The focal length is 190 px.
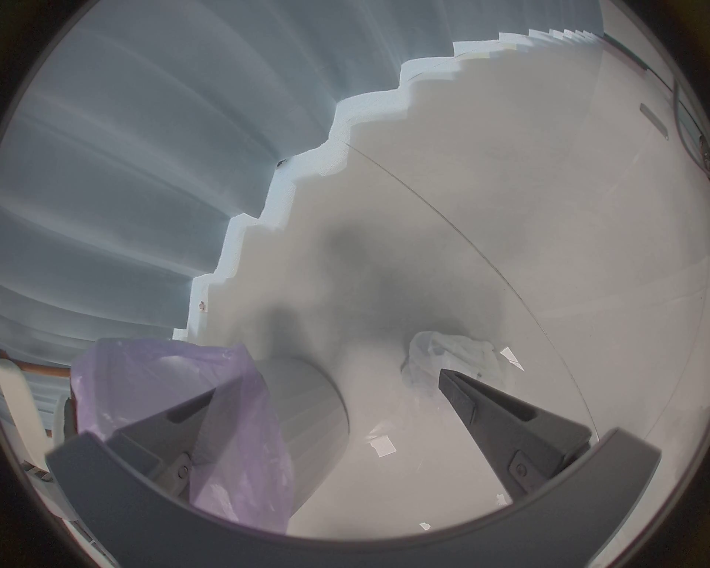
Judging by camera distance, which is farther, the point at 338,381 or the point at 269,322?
the point at 269,322

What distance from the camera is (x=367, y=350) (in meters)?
0.214

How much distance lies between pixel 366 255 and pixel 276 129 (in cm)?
29.9

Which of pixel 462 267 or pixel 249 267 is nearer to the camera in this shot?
pixel 462 267

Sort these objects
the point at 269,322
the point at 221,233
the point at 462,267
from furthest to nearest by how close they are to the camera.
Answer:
the point at 221,233, the point at 269,322, the point at 462,267

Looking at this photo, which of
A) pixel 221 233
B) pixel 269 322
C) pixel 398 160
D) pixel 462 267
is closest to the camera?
pixel 462 267

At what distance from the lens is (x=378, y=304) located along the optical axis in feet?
0.710

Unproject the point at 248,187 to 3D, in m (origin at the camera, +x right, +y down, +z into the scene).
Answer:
(-0.193, -0.177, 0.300)

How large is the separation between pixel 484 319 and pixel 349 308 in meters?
0.150

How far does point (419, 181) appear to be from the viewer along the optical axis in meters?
0.216

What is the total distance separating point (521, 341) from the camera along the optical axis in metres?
0.145

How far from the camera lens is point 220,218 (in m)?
0.386

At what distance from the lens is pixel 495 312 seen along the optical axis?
162mm

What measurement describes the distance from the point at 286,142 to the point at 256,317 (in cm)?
33.7

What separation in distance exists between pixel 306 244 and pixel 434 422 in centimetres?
28.1

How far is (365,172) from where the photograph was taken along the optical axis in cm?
25.4

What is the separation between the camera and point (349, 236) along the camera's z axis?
0.248 meters

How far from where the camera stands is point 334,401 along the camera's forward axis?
0.210 m

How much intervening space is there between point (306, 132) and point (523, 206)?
0.354 meters

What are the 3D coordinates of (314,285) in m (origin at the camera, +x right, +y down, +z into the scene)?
(-0.055, 0.001, 0.261)

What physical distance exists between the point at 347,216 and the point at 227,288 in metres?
0.308

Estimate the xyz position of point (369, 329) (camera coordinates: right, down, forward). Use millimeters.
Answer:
(17, 52, 217)

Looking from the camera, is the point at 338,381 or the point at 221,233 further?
the point at 221,233
